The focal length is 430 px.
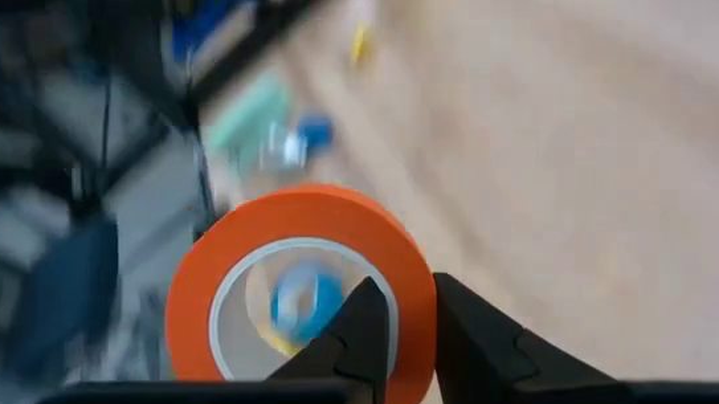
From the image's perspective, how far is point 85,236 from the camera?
1.413 m

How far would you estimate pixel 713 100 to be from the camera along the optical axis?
276mm

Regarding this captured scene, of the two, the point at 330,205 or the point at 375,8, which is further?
the point at 375,8

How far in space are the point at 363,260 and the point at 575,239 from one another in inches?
9.44

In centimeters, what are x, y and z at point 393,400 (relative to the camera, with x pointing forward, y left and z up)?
(9.3, -0.8, -4.4)

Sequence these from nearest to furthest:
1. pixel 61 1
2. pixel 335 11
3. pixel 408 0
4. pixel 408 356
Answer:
pixel 408 356 → pixel 61 1 → pixel 408 0 → pixel 335 11

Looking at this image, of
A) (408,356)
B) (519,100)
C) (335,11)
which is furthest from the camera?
(335,11)

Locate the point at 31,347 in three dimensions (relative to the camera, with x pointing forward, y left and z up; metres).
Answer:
(1.280, 0.992, -0.440)

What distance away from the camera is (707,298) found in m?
0.230

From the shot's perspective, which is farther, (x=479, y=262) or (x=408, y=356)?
(x=479, y=262)

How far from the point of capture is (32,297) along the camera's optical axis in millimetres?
1434

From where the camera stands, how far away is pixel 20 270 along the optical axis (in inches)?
61.07

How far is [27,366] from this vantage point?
1.241m

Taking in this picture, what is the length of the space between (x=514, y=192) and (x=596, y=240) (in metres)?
0.069

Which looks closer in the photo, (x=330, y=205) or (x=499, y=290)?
(x=330, y=205)

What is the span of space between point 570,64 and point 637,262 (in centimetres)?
17.4

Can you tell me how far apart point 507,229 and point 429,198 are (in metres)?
0.075

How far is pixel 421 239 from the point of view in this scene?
1.142 ft

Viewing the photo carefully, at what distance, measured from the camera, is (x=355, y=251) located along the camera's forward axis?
9.1 cm

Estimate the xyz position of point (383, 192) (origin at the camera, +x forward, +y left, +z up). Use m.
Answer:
(0.394, -0.022, 0.008)

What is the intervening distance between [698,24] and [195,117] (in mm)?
616

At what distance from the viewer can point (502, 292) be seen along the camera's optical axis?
0.293m

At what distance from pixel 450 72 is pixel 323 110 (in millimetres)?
155
